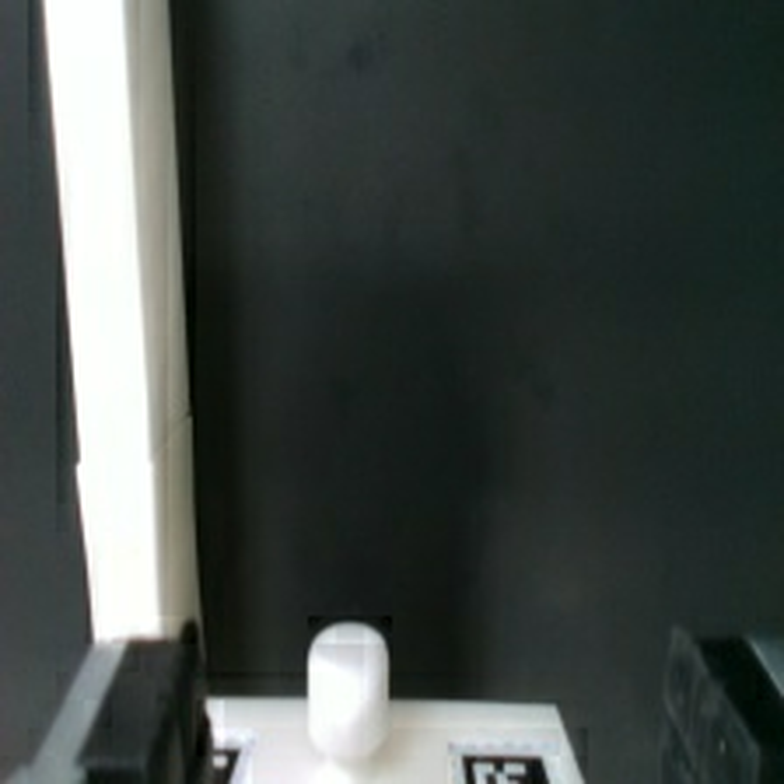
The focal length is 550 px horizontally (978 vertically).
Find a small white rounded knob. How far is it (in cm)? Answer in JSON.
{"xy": [344, 687], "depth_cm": 12.2}
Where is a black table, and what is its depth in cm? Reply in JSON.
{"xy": [491, 316], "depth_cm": 18.1}
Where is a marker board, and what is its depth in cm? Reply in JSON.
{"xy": [386, 750], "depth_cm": 13.6}
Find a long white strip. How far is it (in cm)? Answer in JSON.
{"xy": [124, 316], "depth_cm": 15.1}
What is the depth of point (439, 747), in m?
0.139
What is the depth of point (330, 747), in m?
0.124
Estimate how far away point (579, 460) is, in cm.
18.7
